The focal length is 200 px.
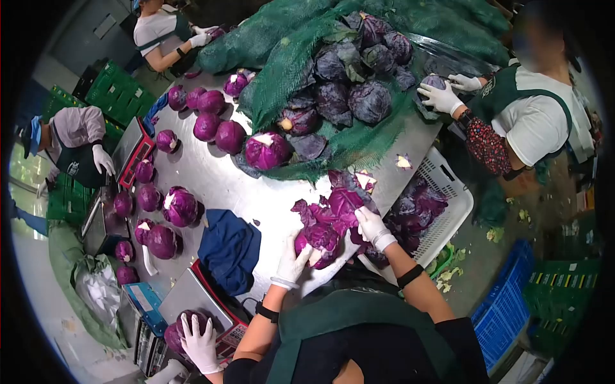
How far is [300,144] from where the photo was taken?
618 mm

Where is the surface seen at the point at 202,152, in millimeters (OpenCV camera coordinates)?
(-417, -145, 673)

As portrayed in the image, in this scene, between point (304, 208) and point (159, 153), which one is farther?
point (159, 153)

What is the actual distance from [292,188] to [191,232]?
16.20 inches

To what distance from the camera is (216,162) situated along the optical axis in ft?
2.135

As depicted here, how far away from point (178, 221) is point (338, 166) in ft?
1.757

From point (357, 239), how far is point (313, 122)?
0.364m

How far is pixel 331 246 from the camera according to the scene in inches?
17.52

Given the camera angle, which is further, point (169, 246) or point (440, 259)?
point (440, 259)

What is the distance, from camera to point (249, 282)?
526mm

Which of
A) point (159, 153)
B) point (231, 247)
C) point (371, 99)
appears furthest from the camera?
point (159, 153)

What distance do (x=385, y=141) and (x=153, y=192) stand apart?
2.884 feet

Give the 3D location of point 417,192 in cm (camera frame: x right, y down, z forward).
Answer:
(57.3, 1.4, 93.8)

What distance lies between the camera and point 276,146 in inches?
20.62

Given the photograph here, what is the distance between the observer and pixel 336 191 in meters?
0.535

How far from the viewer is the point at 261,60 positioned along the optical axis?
2.151 feet

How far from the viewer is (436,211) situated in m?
0.885

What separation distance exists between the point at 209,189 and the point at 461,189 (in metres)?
1.076

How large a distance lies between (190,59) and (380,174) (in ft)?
3.806

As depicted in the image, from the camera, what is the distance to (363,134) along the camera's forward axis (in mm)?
577

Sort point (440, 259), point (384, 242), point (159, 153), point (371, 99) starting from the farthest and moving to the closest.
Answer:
point (440, 259)
point (159, 153)
point (371, 99)
point (384, 242)

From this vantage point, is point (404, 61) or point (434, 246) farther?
point (434, 246)

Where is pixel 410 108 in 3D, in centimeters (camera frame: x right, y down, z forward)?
(35.7, -29.0, 59.4)
